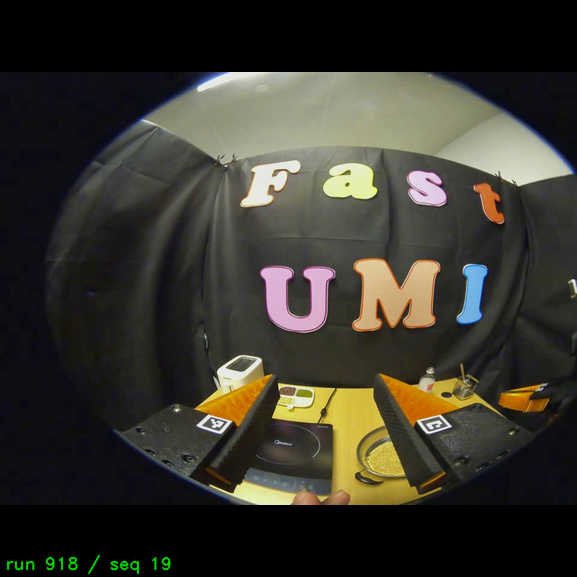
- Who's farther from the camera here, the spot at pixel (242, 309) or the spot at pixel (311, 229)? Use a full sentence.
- Of the spot at pixel (242, 309) and the spot at pixel (311, 229), the more distant from the viewpoint is the spot at pixel (242, 309).
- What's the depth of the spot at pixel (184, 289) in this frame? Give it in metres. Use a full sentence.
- The distance from the camera to the spot at pixel (184, 289) is 0.818 m.
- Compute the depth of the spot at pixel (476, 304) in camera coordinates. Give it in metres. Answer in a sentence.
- The distance from the camera to the spot at pixel (476, 304) comes out to 0.484 m.
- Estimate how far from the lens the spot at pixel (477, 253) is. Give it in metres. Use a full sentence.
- In camera coordinates, the spot at pixel (477, 253) has a depth of 0.465 m.
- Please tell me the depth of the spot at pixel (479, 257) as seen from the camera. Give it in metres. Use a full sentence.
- The distance from the camera to the spot at pixel (479, 257) is 0.462 m.
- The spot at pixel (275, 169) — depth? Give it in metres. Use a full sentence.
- The picture puts the spot at pixel (275, 169) at a depth of 0.780 m.
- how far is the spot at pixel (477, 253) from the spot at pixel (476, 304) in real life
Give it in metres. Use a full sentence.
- From the spot at pixel (476, 304) to the spot at pixel (477, 253) it is 0.239 m.
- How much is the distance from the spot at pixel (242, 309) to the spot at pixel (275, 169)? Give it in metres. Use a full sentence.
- The spot at pixel (242, 309) and the spot at pixel (275, 169) sit about 0.780 m from each other.
